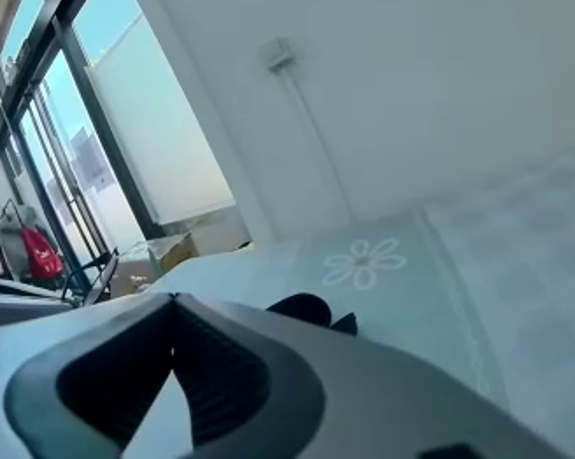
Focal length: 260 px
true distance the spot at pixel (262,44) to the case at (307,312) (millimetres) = 752
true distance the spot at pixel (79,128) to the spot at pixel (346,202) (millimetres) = 1888
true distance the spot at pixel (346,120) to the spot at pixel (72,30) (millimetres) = 1938
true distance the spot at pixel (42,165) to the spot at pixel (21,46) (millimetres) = 1217
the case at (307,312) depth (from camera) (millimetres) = 391
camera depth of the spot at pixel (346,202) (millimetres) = 890
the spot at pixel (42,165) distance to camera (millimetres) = 1804
